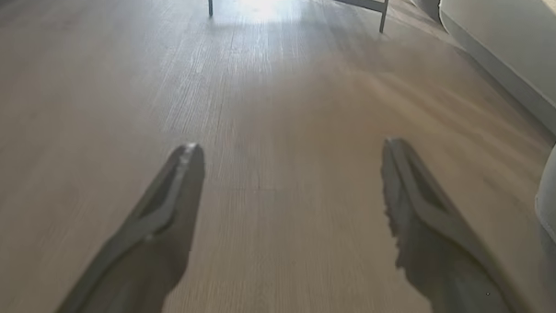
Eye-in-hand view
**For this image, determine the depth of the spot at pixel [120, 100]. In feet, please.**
4.1

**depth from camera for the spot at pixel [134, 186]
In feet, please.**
3.1

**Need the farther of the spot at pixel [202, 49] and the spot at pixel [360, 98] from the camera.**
spot at pixel [202, 49]

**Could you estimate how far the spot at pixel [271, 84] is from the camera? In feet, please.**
4.4

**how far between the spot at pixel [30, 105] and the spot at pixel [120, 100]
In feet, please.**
0.7

